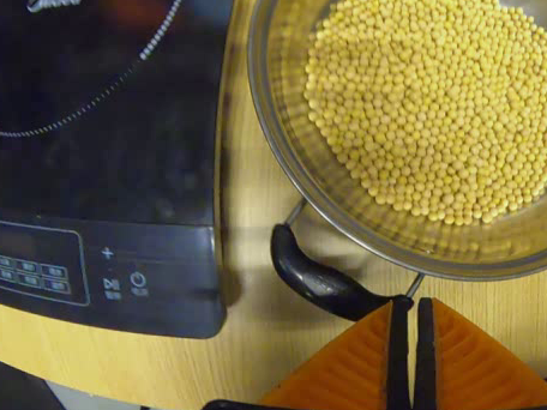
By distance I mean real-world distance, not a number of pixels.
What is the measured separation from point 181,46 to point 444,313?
0.194m

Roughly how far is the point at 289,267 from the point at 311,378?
0.084 metres

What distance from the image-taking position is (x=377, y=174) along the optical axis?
22.2 cm

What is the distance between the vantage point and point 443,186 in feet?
0.721

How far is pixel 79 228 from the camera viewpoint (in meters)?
0.188

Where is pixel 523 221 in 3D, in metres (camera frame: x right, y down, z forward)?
(0.155, 0.017, 0.206)

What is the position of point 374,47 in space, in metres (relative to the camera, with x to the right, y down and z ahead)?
(0.061, -0.116, 0.223)

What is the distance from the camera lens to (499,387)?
0.256 ft

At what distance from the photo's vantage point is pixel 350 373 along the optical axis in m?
0.100

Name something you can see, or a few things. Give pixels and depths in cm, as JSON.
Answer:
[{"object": "pot", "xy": [446, 88], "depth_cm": 22.1}, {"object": "cooktop", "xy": [84, 106], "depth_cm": 19.1}]

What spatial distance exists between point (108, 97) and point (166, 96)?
0.035m

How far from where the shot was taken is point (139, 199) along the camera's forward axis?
0.189 meters

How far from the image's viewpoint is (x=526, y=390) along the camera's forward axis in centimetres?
7.3

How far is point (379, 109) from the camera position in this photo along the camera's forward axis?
223 millimetres

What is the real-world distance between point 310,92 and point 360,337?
0.535 feet
